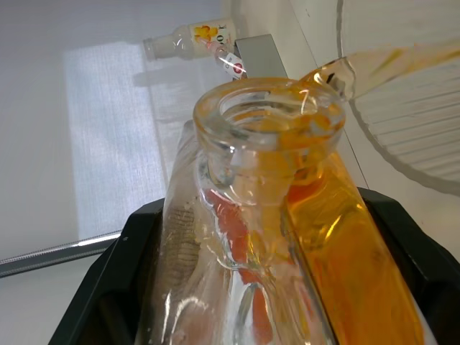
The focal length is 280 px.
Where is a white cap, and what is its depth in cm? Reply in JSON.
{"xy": [160, 47], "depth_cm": 53.0}
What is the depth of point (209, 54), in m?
0.542
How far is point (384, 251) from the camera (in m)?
0.066
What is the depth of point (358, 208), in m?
0.073
